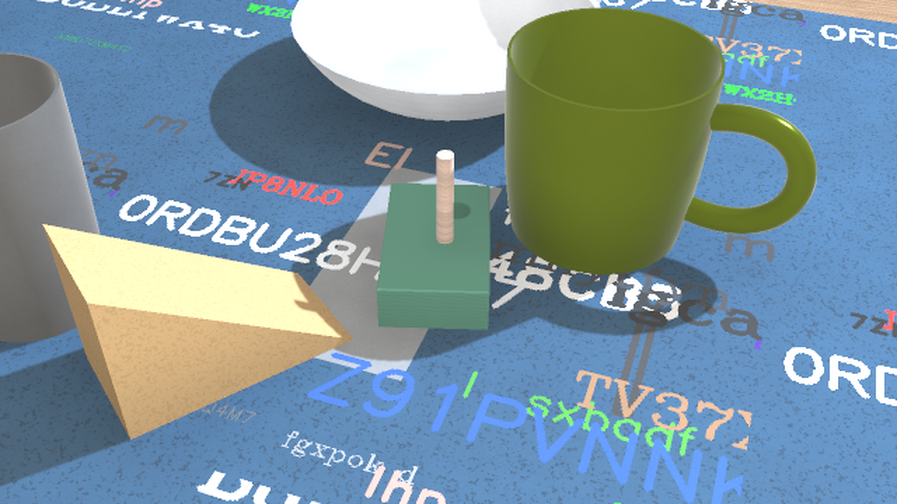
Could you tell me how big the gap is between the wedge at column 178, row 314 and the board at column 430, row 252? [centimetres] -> 1.0 centimeters
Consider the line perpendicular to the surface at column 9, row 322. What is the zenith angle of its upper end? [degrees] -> 88°
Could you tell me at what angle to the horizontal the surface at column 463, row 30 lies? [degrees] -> 29°
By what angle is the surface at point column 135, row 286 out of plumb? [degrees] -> 54°
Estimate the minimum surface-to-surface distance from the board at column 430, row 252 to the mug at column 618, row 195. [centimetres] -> 0.7 centimeters
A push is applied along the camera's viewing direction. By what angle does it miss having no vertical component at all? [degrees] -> 40°
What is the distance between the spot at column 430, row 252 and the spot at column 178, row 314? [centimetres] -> 9.6 centimeters
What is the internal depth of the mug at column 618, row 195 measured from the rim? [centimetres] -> 6.6 centimeters
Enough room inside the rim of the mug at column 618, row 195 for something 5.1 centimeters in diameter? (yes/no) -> yes
